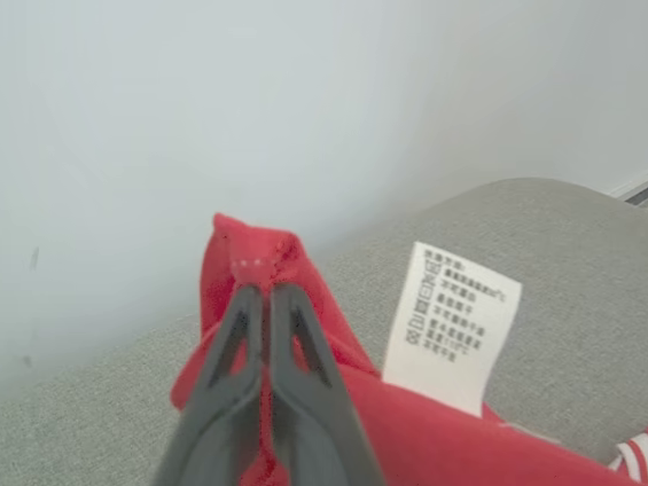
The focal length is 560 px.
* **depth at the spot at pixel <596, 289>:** 44 centimetres
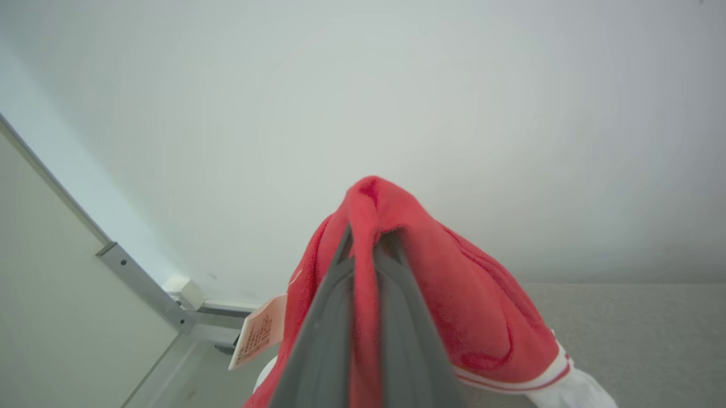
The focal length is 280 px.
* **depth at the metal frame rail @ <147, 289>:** 67 centimetres
